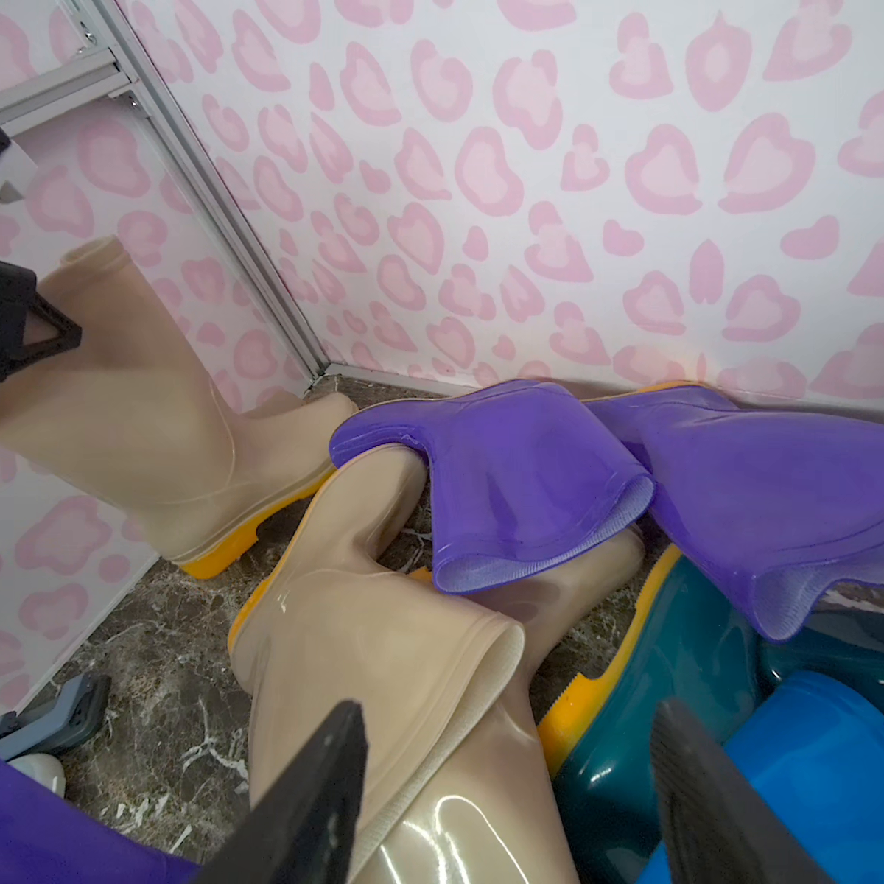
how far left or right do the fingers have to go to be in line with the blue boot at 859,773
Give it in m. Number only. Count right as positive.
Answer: +0.174
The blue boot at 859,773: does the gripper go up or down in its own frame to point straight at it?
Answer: down
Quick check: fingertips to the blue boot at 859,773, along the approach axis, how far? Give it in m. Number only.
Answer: 0.089
